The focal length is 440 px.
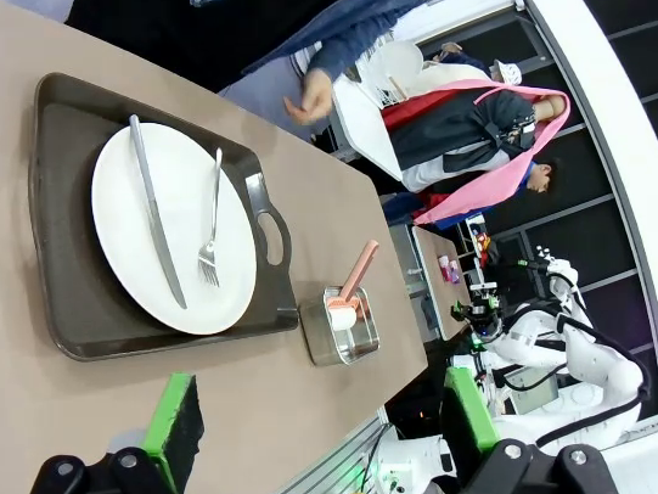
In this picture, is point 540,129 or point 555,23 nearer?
point 540,129

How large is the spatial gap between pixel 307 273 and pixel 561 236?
4.147 m

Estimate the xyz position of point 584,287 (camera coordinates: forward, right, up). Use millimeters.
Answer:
(3988, 2612, -399)

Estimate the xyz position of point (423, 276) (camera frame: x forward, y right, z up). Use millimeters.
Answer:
(2148, 469, -146)

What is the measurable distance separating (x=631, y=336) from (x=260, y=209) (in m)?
4.542

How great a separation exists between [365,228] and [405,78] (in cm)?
136.6

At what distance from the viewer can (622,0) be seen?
3.444m

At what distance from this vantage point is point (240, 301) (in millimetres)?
533

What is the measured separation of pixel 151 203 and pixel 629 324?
4.708 meters

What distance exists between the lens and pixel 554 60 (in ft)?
13.616

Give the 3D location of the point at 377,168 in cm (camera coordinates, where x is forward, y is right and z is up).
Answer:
(187.7, 21.0, 33.8)

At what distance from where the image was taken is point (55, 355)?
312 mm

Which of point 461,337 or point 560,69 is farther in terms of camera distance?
point 560,69

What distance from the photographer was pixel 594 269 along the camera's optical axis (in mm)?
3943

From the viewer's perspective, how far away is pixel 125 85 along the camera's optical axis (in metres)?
0.493

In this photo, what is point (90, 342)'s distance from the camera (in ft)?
1.133

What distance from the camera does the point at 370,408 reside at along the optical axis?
31.67 inches

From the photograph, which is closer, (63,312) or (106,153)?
(63,312)

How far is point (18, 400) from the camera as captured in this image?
266 mm

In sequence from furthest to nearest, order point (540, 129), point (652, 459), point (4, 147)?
point (652, 459)
point (540, 129)
point (4, 147)

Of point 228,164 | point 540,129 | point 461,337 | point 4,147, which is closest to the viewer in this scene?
point 4,147

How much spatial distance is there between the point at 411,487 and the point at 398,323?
0.439m

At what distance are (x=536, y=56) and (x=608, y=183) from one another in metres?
1.629
